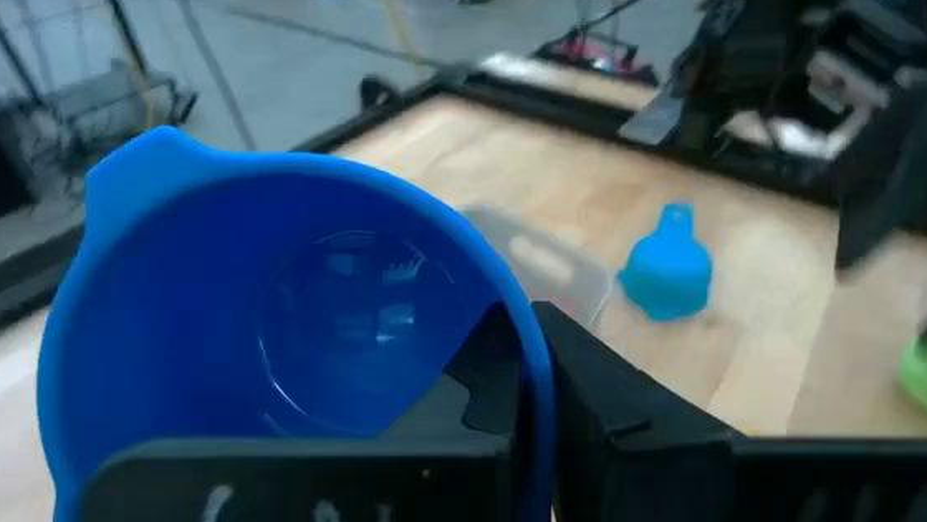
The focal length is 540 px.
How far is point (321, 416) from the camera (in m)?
0.135
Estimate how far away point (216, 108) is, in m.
2.865
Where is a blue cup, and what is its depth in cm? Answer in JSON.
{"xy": [278, 292], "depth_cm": 13.3}
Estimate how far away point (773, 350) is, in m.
0.400
